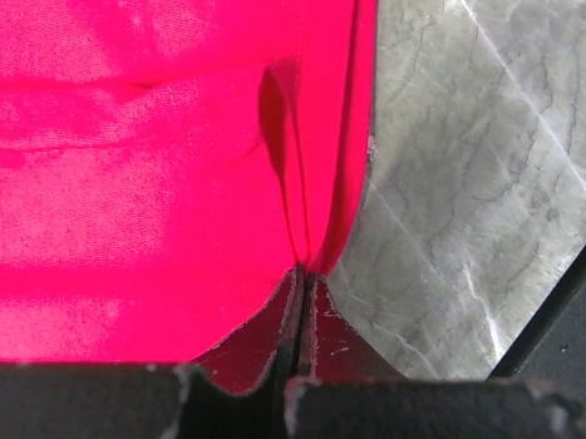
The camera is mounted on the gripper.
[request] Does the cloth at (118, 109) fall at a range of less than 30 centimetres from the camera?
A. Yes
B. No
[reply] A. Yes
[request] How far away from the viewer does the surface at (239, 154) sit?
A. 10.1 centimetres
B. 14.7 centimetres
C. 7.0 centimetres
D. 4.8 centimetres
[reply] B. 14.7 centimetres
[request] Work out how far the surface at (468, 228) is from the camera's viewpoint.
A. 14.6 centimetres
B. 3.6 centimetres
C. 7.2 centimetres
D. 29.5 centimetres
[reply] A. 14.6 centimetres
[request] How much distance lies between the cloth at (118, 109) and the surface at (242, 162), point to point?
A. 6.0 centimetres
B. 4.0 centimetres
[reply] B. 4.0 centimetres
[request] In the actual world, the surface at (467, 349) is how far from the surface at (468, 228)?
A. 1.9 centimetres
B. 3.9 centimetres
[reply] B. 3.9 centimetres
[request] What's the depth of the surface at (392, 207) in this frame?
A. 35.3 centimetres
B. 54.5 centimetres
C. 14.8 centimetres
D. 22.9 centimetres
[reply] C. 14.8 centimetres
